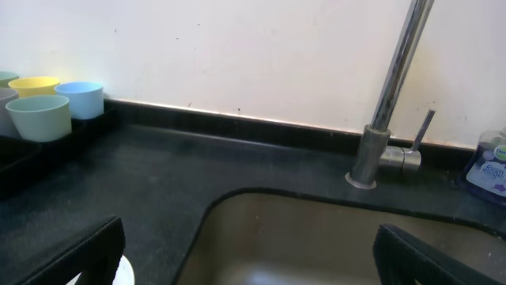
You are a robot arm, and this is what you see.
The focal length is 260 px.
Is 20 centimetres more than the distance from the fingertips to the faucet at x=376, y=154? Reply YES or NO. Answer: NO
